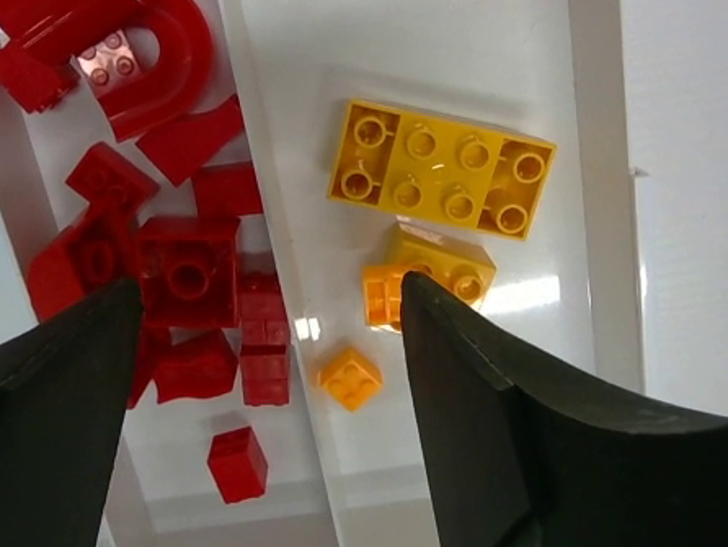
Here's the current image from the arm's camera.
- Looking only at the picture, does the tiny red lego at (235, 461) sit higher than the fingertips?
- no
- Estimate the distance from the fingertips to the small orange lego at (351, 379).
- 92 mm
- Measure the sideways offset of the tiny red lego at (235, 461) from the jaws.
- left by 15 mm
